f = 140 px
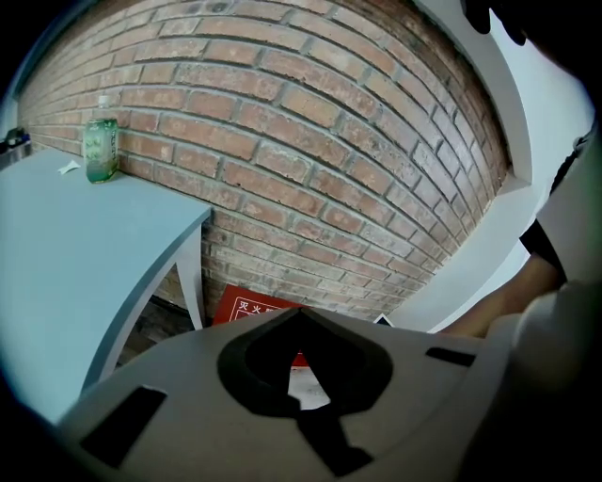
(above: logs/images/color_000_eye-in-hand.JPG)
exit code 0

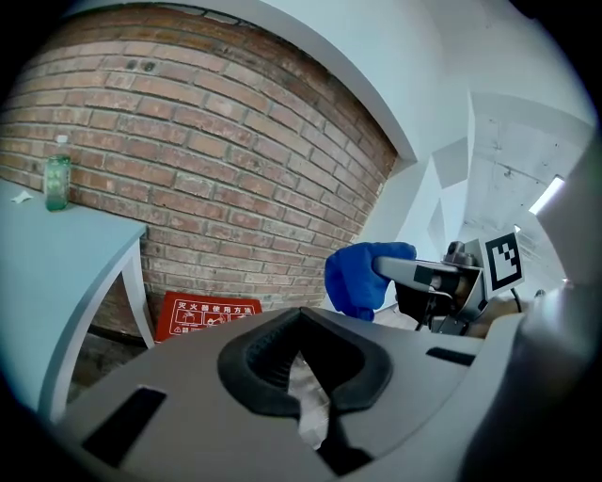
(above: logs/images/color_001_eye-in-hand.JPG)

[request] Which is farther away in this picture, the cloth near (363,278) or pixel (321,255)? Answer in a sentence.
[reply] As for the cloth near (363,278) and pixel (321,255), the farther away is pixel (321,255).
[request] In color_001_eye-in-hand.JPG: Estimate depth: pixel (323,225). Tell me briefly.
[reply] The camera is separated from pixel (323,225) by 63.7 centimetres.
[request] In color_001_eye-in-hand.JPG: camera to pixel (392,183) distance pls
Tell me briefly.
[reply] The photo places pixel (392,183) at a depth of 68.7 centimetres.
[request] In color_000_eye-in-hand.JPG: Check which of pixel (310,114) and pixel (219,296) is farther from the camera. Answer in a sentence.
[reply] Between pixel (219,296) and pixel (310,114), the one that lies farther from the camera is pixel (219,296).
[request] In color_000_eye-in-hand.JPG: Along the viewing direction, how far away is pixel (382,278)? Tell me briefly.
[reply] Measured from the camera, pixel (382,278) is 49.8 centimetres away.
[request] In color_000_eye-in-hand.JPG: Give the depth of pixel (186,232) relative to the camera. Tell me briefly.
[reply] The z-distance from the camera to pixel (186,232) is 21.9 centimetres.
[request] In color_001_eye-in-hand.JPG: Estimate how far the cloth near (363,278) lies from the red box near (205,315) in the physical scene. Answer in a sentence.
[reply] distance from the red box near (205,315) to the cloth near (363,278) is roughly 49.6 centimetres
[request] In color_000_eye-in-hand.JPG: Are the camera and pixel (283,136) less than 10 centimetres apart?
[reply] Nope
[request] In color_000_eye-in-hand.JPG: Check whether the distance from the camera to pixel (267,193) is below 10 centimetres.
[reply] Nope
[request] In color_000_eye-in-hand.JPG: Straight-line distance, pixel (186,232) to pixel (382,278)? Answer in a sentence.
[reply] A string stretched from pixel (186,232) to pixel (382,278) would measure 61.3 centimetres.
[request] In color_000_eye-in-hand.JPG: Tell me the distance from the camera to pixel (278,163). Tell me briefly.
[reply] The distance from the camera to pixel (278,163) is 26.6 centimetres.
